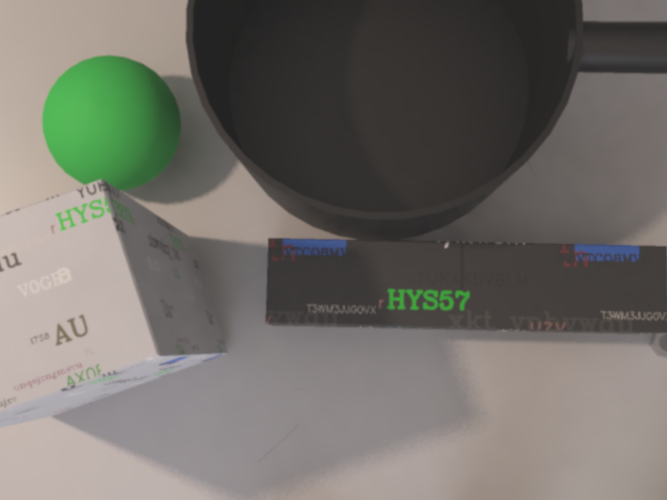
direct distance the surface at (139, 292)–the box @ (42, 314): 3.4 cm
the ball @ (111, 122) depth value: 40.3 cm
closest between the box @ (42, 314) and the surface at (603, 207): the box @ (42, 314)
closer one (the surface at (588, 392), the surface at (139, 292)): the surface at (139, 292)
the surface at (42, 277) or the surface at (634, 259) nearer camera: the surface at (42, 277)
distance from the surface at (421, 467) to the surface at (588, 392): 9.4 cm
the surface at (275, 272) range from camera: 41.9 cm
